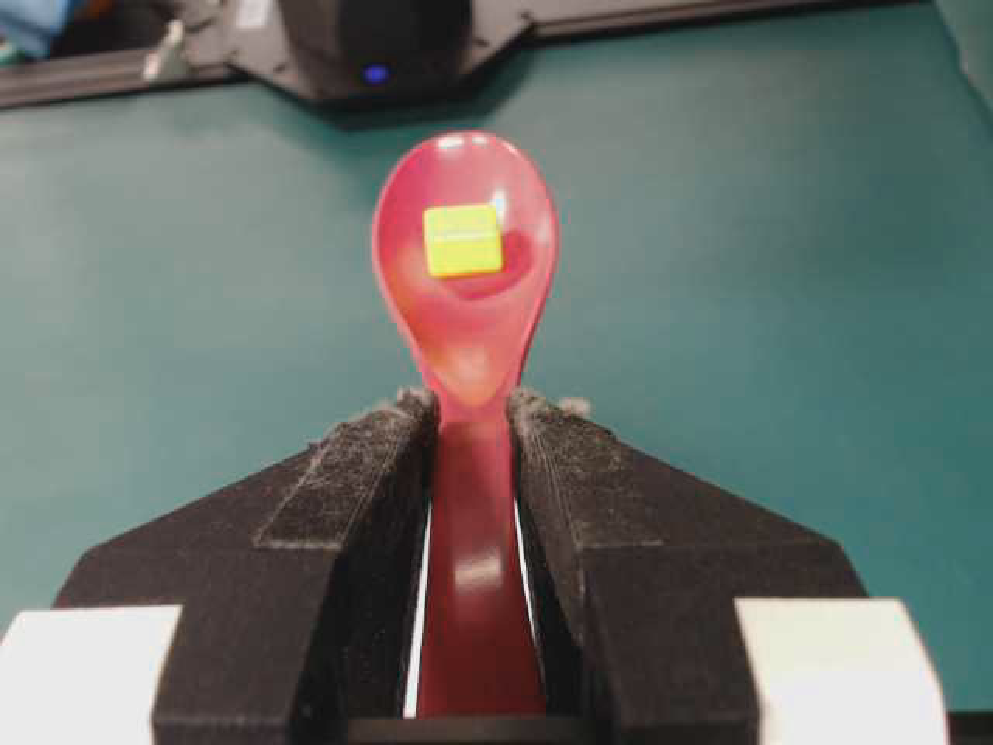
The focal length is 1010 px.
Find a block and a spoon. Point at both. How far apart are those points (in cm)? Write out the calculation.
Block: pixel (463, 247), depth ≈ 20.3 cm
Spoon: pixel (467, 326), depth ≈ 19.7 cm
Gap in the image plane ≈ 1.6 cm
Depth gap = 20.3 − 19.7 = 0.6 cm
Straight-line distance = √(gap in the image plane² + depth gap²) = √(1.6² + 0.6²) = 1.7 cm
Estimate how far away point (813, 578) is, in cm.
8.3
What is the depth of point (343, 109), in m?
0.63
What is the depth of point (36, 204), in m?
0.61
